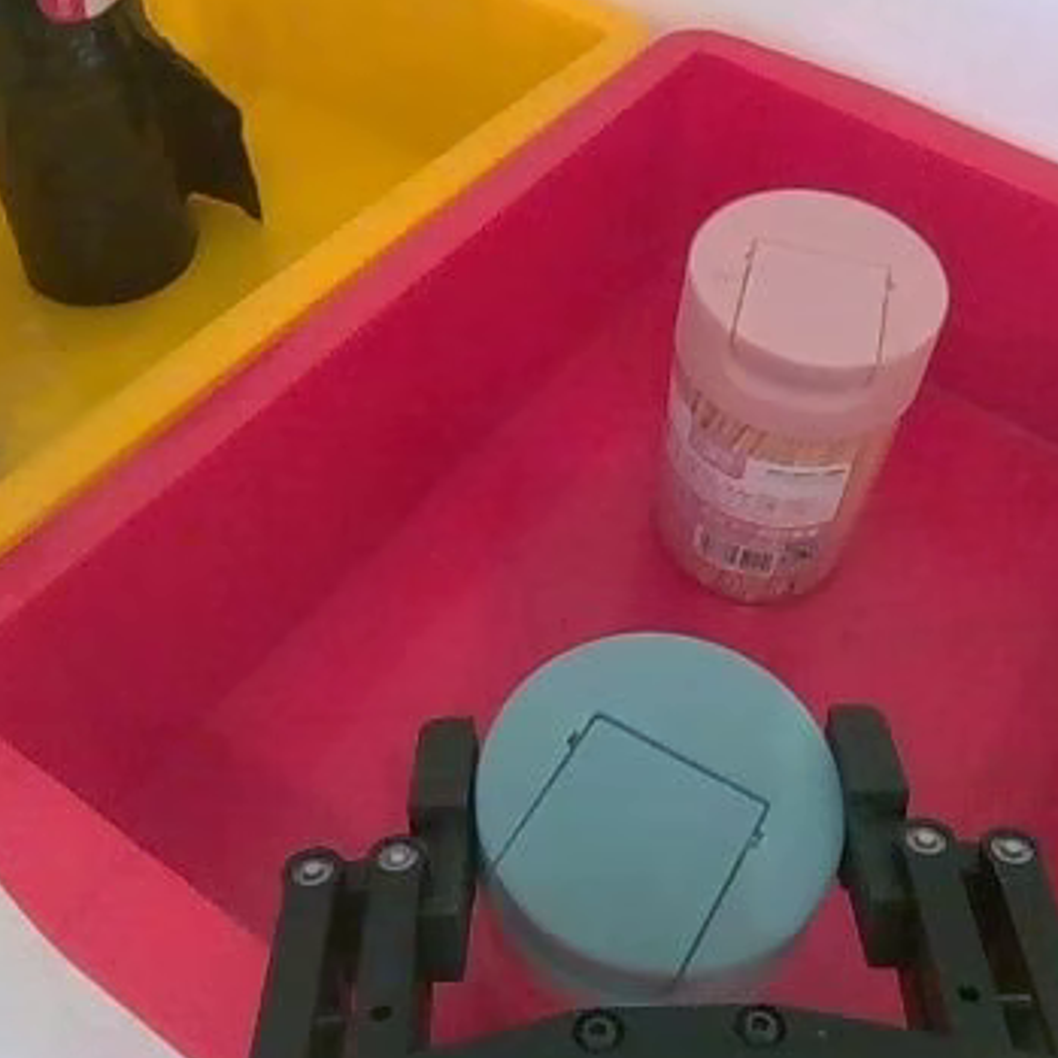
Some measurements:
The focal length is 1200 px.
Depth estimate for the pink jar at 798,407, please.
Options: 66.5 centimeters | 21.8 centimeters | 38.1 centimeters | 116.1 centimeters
21.8 centimeters
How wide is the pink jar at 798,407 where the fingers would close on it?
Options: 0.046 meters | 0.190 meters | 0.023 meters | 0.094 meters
0.046 meters
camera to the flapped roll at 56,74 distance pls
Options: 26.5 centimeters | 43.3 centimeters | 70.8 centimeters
26.5 centimeters
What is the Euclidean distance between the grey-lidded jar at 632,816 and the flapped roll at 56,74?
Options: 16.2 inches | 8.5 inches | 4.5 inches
8.5 inches
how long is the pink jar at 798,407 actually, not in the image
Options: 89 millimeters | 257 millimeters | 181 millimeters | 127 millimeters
89 millimeters
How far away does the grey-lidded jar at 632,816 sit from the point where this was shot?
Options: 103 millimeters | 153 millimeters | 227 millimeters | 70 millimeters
153 millimeters
